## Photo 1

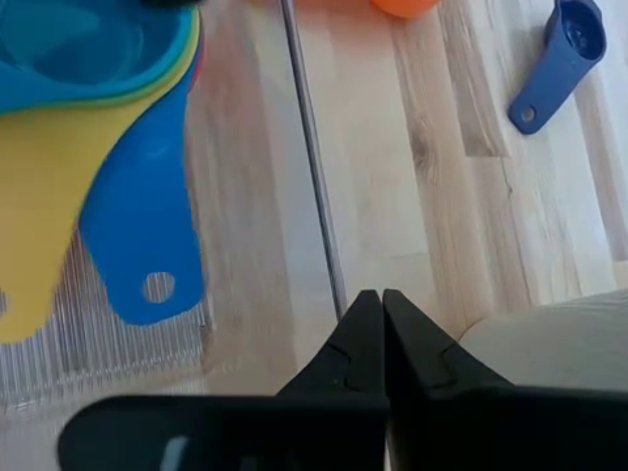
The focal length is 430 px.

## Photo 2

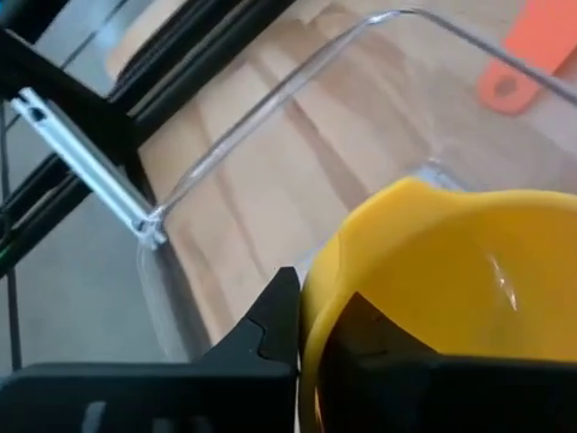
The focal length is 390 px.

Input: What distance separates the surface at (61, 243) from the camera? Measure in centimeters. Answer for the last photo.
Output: 177.0
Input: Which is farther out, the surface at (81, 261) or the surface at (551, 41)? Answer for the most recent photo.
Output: surface at (81, 261)
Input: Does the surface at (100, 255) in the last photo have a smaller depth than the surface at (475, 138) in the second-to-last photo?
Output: No.
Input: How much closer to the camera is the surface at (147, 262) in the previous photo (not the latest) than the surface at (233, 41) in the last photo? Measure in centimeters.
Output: 19.9
